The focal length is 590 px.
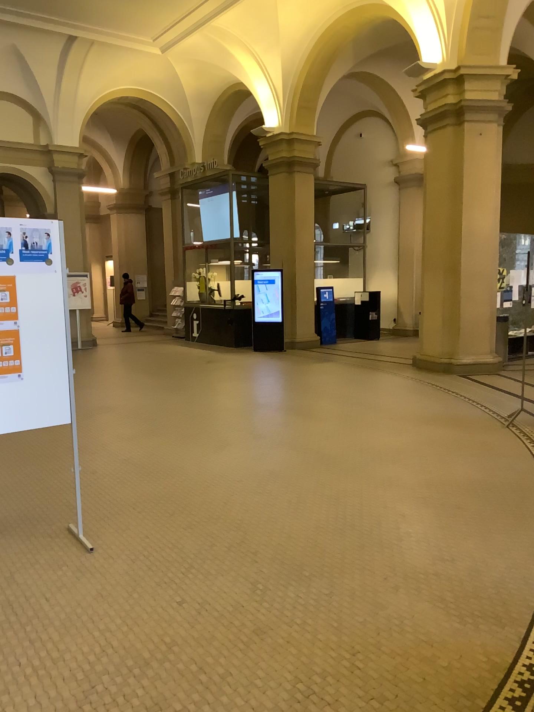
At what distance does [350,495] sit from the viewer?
4.25m

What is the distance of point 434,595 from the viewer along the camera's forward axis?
291cm

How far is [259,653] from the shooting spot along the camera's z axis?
2.47m

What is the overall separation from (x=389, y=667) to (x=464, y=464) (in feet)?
8.87

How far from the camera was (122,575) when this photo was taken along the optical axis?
3.14 meters

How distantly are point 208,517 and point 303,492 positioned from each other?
78cm

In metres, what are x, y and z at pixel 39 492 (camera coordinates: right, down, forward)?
(-1.66, 1.05, 4.30)

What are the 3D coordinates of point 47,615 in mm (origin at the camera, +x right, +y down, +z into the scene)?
(-1033, 1259, 2783)

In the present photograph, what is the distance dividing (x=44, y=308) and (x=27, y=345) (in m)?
0.23

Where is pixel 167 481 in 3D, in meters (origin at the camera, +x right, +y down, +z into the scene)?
(-0.77, 1.04, 4.59)

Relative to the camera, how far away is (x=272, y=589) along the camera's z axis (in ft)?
9.77

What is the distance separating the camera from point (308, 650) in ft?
8.16

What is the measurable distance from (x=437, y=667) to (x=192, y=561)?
1433mm

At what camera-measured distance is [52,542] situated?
3535 millimetres

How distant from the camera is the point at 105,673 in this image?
2365mm

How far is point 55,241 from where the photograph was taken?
11.2 ft
